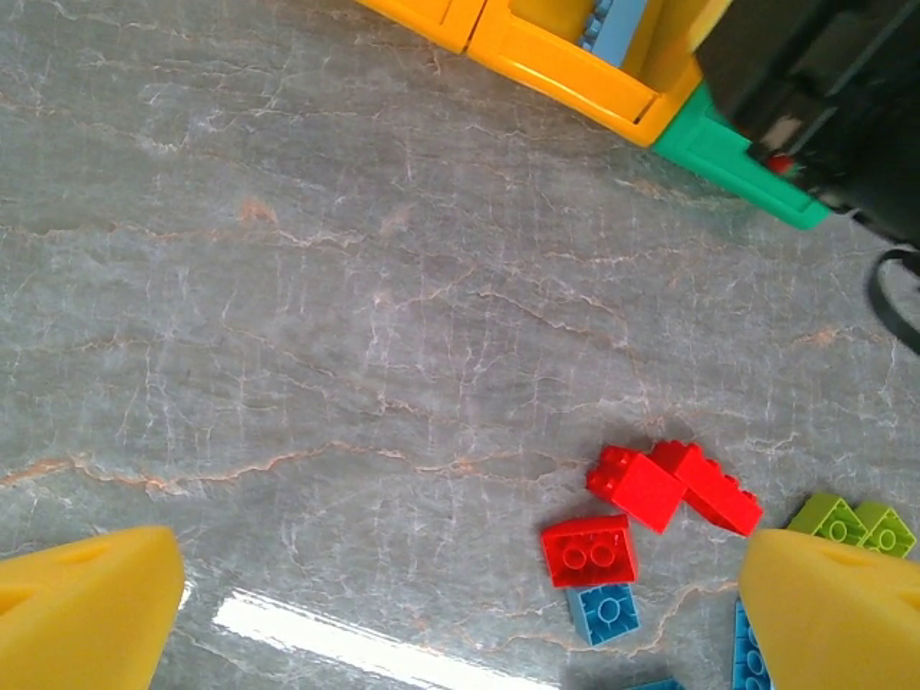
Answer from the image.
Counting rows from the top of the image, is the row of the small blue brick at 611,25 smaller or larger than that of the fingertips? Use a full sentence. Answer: The row number is smaller for the small blue brick at 611,25.
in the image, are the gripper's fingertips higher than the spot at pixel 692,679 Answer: Yes.
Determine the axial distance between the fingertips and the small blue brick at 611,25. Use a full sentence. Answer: Looking down the gripper's axis, the fingertips are behind the small blue brick at 611,25 by 12 inches.
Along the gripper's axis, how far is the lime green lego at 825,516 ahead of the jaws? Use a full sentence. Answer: Moving straight along its axis, the tool tip reaches the level of the lime green lego at 825,516 after 8 inches.
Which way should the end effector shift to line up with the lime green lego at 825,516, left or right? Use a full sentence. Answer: The lateral correction needed for the lime green lego at 825,516 is to the right.
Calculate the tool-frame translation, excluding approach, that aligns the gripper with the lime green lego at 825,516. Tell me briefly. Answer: Shift 9 inches to the right and 7 inches down.
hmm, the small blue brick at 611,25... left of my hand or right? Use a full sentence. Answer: In this image, the small blue brick at 611,25 sits on the gripper's right.
